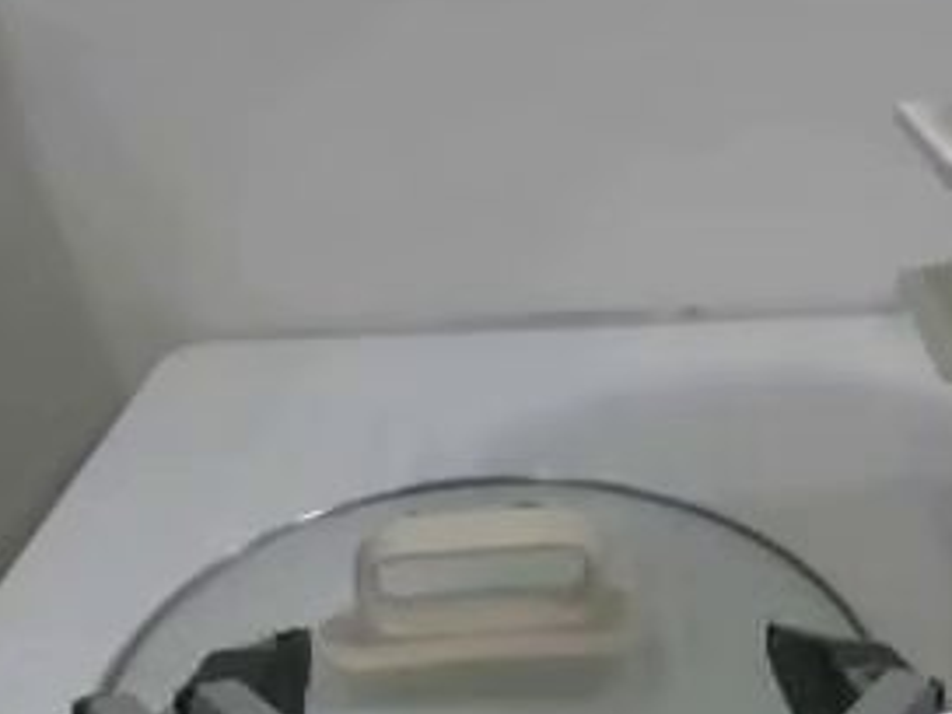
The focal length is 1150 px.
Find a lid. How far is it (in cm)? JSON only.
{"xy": [537, 614], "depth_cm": 39.9}
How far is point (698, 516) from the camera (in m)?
0.507
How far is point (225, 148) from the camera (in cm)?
69.5
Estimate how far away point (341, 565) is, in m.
0.487
